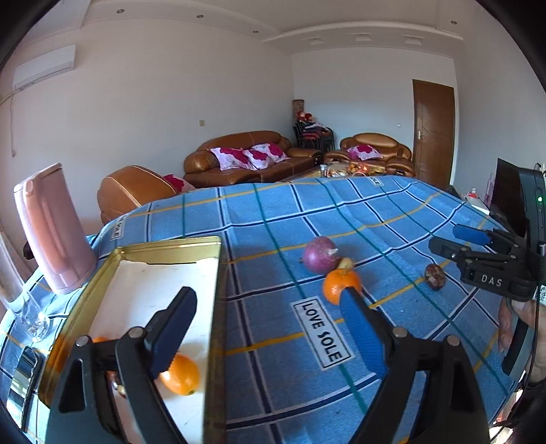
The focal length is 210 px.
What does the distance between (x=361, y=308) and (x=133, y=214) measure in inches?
17.58

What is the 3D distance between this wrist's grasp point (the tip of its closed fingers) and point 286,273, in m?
0.164

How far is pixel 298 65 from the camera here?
11.218ft

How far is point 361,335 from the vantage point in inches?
3.12

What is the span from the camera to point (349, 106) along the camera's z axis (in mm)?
3340

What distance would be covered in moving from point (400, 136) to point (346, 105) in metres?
1.224

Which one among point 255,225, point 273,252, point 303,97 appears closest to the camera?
point 273,252

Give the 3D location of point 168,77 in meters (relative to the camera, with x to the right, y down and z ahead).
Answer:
(-1.241, -1.961, 1.852)

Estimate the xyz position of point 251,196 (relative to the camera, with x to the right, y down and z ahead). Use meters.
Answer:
(-0.031, -0.076, 0.420)

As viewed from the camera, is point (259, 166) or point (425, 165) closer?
point (259, 166)

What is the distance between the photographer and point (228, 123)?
2.836 metres

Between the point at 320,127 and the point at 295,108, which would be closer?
the point at 320,127

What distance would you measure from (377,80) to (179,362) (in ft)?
15.012

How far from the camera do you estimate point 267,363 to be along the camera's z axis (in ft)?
0.565

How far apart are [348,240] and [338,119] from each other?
4208 millimetres

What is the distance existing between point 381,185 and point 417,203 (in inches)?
4.14

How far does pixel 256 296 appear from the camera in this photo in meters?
0.254

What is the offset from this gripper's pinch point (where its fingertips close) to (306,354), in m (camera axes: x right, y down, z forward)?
(0.039, 0.083, 0.047)

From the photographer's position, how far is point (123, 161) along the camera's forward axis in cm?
183.7

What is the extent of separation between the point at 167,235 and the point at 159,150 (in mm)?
2363

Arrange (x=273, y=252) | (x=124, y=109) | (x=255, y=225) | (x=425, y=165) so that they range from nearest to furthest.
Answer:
(x=273, y=252)
(x=255, y=225)
(x=124, y=109)
(x=425, y=165)

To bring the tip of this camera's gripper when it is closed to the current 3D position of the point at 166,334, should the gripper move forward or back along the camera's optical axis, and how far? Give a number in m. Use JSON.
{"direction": "back", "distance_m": 0.058}

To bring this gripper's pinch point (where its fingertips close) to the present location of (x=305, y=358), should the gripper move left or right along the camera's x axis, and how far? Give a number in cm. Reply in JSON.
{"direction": "right", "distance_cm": 3.7}

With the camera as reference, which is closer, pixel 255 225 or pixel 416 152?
pixel 255 225

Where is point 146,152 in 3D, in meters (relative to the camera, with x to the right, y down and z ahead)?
(-1.425, -0.953, 2.036)

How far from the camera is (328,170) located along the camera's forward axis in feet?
5.838

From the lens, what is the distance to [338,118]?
3.589 meters
